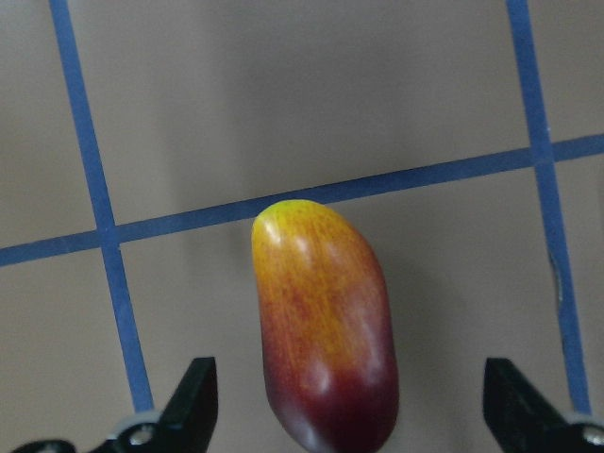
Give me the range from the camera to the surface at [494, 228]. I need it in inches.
9.4 in.
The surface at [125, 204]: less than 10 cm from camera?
Nope.
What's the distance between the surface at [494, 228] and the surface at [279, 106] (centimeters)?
13.4 cm.
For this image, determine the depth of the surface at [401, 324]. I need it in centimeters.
24.7 cm.
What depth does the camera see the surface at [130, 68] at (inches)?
9.5 in.
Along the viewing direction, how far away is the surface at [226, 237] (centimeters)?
24.8 cm.
